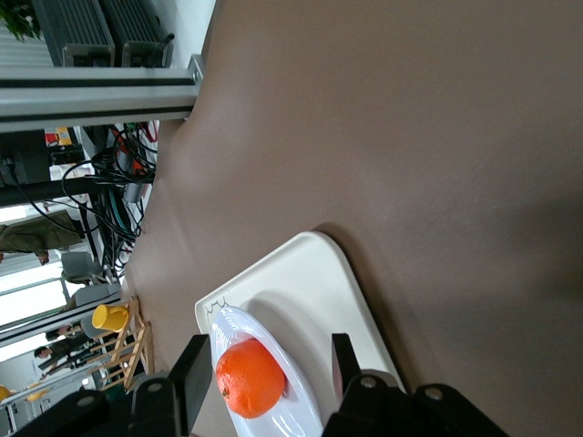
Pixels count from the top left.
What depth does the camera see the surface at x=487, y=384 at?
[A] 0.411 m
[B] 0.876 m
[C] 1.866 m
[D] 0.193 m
[D]

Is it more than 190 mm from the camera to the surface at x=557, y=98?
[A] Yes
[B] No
[B]

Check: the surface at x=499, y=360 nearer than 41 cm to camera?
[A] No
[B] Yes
[B]

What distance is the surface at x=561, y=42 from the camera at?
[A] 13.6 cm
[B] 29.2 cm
[A]

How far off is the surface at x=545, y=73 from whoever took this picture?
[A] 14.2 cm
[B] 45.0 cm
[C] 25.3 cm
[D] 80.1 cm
[A]

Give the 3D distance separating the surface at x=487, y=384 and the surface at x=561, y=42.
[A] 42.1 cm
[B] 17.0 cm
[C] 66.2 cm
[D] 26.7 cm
[B]

